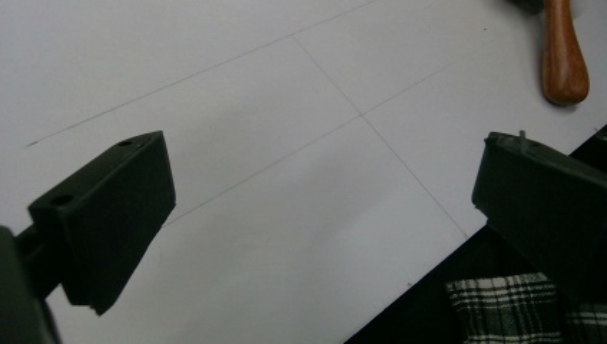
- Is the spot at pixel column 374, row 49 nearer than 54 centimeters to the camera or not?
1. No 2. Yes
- 2.
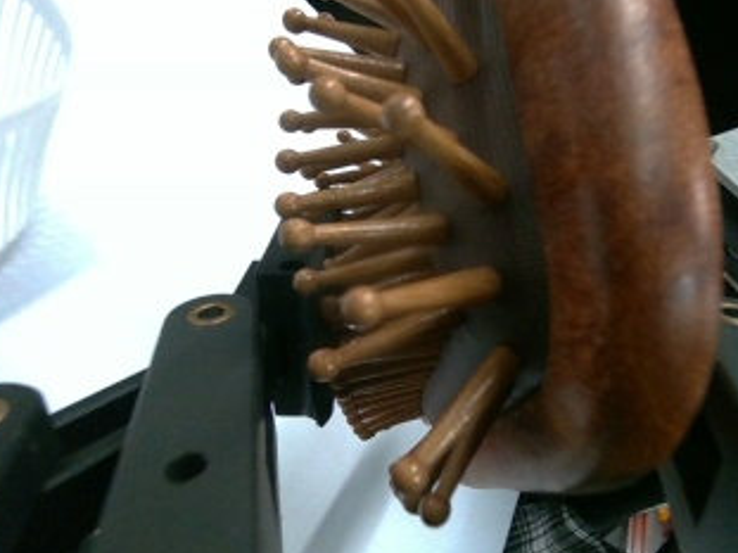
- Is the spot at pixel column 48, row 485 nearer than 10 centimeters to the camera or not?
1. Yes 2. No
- 1.
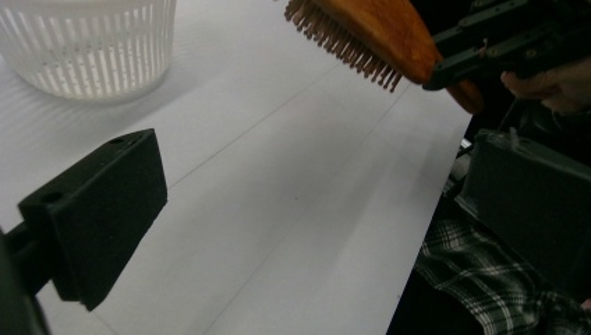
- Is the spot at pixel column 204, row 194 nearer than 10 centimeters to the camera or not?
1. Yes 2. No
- 2.
